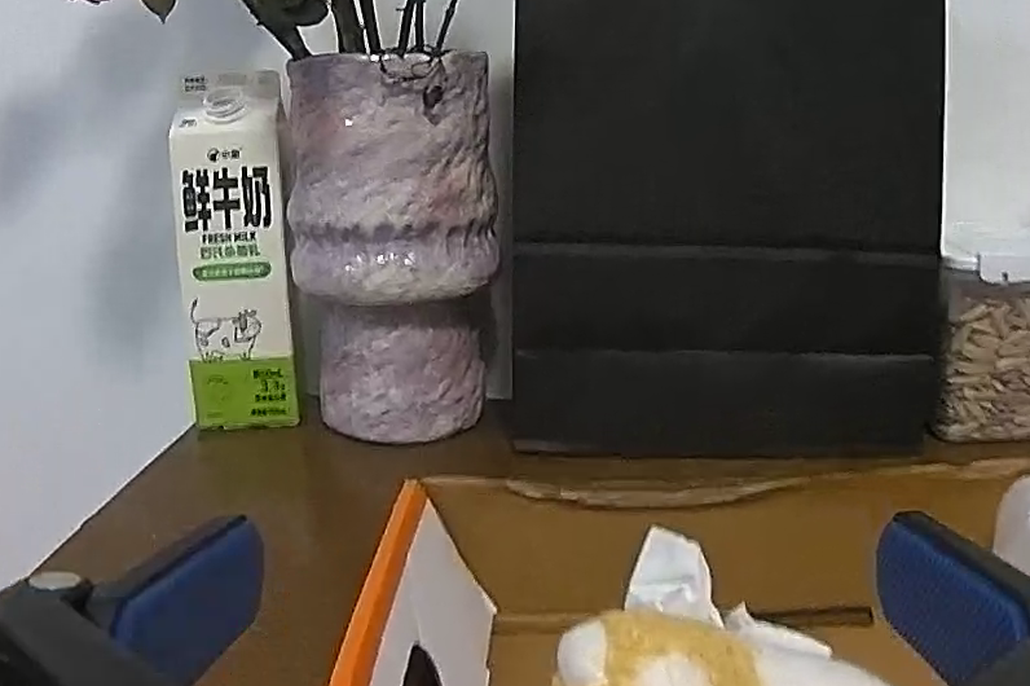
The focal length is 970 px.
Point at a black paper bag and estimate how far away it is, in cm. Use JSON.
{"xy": [729, 180], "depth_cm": 55.2}
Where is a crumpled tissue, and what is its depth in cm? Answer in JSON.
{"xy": [673, 562], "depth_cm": 32.3}
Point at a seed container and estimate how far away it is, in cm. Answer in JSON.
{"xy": [1013, 342], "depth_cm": 55.9}
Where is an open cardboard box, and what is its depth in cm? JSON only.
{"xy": [353, 659], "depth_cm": 25.4}
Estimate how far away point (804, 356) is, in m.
0.564
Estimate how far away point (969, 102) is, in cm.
63.6
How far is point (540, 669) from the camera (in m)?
0.361
